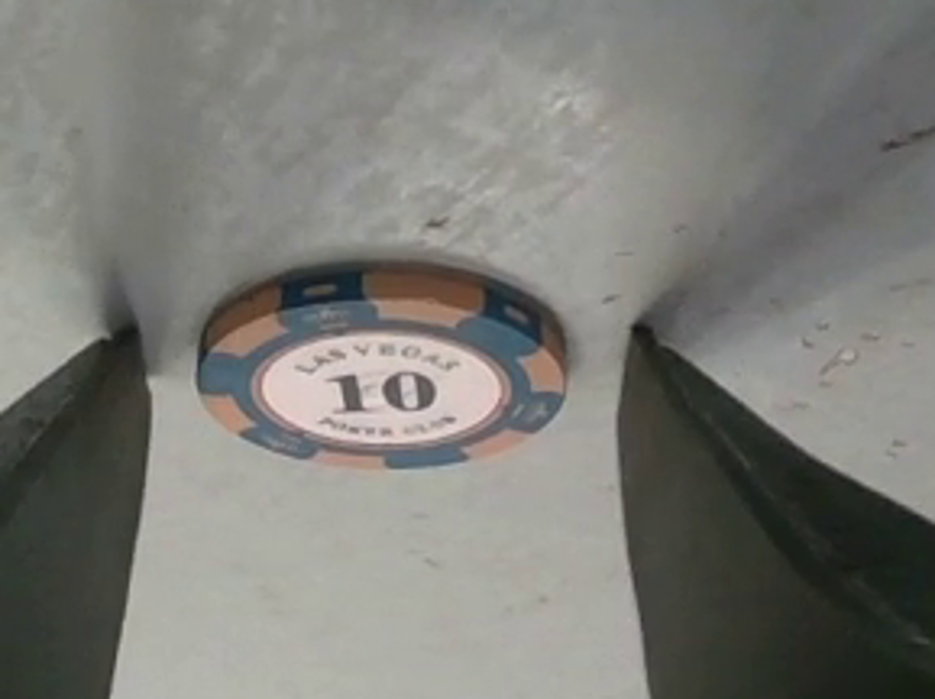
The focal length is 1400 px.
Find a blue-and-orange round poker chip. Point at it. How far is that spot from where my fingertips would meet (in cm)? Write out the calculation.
Where the fingertips would meet: at (378, 363), depth ≈ 14.9 cm
Blue-and-orange round poker chip: at (376, 364), depth ≈ 14.4 cm
Forward = object depth - fingertip depth = 14.4 - 14.9 = -0.5 cm
Right of the fingertips ≈ 0.0 cm
Down from the fingertips ≈ -0.1 cm
Straight-line distance = √(forward² + right² + down²) = √((-0.5)² + 0.0² + (-0.1)²) = 0.5 cm
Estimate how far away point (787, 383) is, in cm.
15.5
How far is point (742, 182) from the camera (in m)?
0.12
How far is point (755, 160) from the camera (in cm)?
12.1
